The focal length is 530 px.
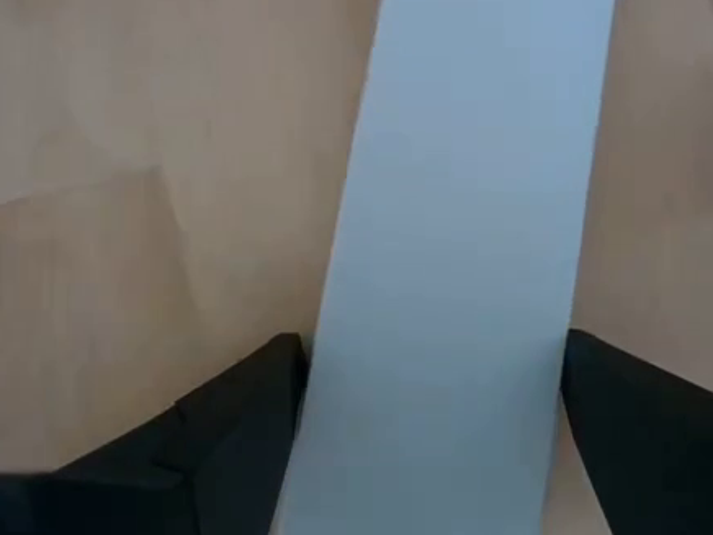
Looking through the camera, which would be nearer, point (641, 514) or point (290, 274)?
point (641, 514)

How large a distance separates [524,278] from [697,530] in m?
0.052

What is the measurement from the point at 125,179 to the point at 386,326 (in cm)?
6.2

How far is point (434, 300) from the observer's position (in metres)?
0.105

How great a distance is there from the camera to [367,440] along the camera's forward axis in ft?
0.334

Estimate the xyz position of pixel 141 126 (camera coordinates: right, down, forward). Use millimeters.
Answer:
(-45, -30, 113)

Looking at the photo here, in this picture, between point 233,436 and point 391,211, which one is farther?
point 391,211

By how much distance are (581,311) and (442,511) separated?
51 mm

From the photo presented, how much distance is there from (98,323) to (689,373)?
0.127 meters

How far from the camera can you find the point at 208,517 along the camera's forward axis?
0.208ft

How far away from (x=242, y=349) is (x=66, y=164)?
0.174 ft

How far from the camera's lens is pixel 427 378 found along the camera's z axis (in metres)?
0.103

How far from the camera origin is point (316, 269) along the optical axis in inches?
4.41

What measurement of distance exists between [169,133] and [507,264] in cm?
7.6

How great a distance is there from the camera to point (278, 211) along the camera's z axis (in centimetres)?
11.3

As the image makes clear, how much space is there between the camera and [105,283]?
110 mm

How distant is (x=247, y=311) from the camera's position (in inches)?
4.35

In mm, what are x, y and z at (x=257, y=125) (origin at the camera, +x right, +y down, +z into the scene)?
(-21, -30, 114)

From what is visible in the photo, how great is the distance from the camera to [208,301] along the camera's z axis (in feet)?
0.362

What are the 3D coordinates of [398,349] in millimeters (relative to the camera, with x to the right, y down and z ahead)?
(8, 16, 103)
